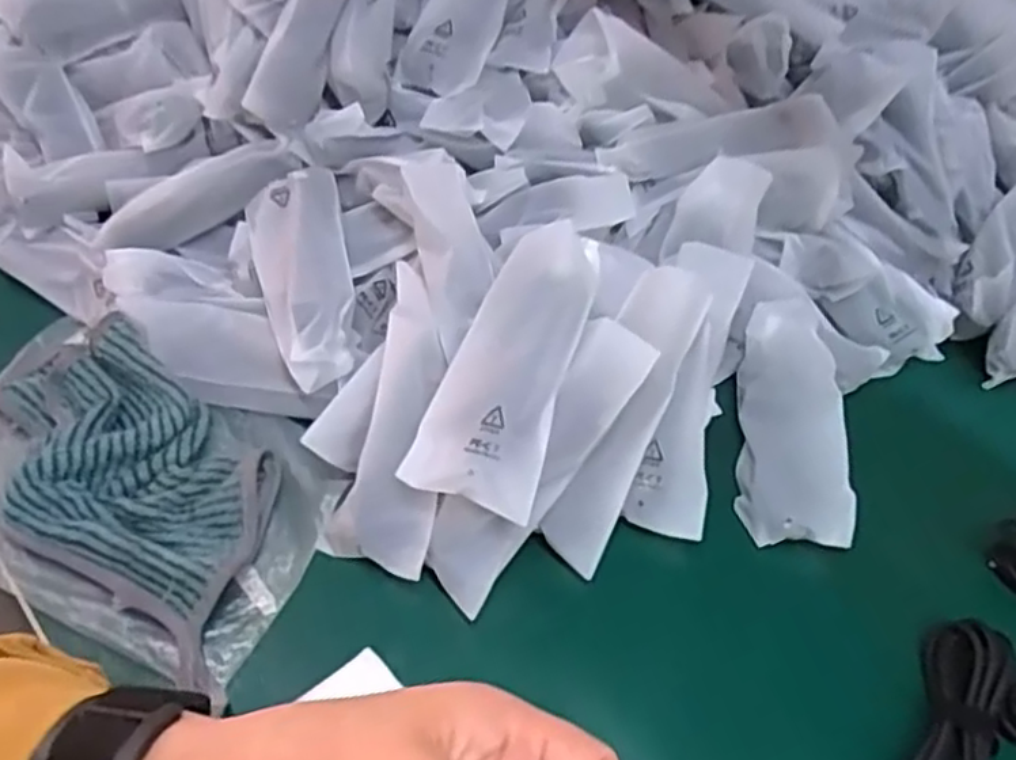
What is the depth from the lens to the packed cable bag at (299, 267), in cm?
47.6
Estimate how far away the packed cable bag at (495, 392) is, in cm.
41.9
